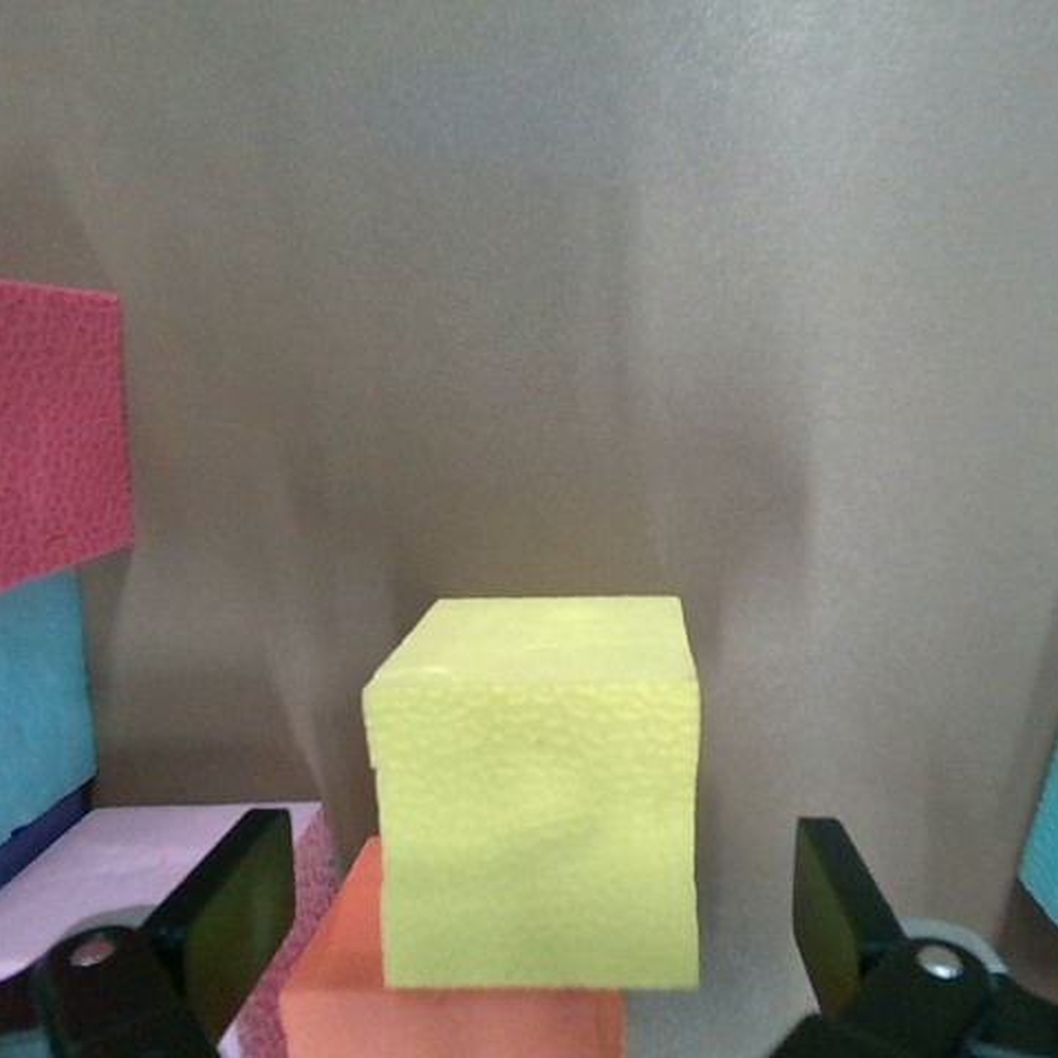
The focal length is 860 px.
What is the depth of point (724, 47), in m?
0.18
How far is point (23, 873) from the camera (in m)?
0.19
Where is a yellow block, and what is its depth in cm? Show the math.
Position in the image: (532, 721)
Edges: (380, 793), (693, 793)
Apparent size = 693 - 380 = 313 px
Physical size ≈ 5.5 cm
Depth = focal length × physical size / apparent size = 860 × 5.5 / 313 = 15.1 cm
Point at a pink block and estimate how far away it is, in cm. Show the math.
Position in the image: (7, 428)
Edges: (9, 283), (9, 585)
Apparent size = 585 - 283 = 302 px
Physical size ≈ 5.8 cm
Depth = focal length × physical size / apparent size = 860 × 5.8 / 302 = 16.5 cm
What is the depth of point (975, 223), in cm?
19.0
